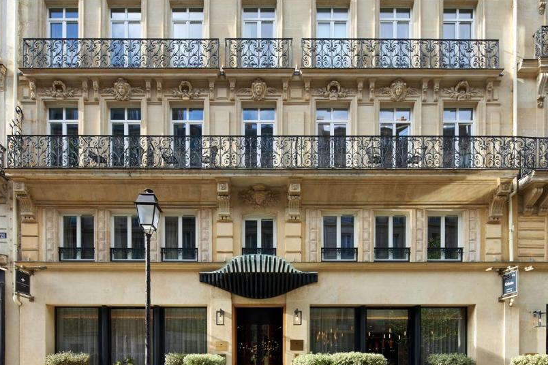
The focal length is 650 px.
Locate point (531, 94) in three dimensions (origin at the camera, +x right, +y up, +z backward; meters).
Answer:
(6.97, 2.37, -17.22)

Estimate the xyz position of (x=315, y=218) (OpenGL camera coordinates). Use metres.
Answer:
(1.13, -0.98, -17.32)

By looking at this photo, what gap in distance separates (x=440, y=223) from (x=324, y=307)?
12.8 ft

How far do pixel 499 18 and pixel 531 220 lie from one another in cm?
558

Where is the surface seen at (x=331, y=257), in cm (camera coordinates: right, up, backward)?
(156, -203, -1740)

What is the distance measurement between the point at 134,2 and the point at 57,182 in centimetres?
536

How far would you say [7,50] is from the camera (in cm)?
1780

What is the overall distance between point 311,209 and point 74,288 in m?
6.58

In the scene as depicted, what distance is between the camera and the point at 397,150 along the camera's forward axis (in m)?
16.9

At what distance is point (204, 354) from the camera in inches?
626

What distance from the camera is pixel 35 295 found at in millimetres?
17186

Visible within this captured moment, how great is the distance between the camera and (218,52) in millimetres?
17409

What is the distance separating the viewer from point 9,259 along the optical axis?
57.1ft

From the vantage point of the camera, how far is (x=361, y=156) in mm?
16922

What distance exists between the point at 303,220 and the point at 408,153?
330 cm

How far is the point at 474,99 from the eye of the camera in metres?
17.3

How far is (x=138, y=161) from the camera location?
17026 mm

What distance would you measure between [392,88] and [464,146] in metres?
2.46
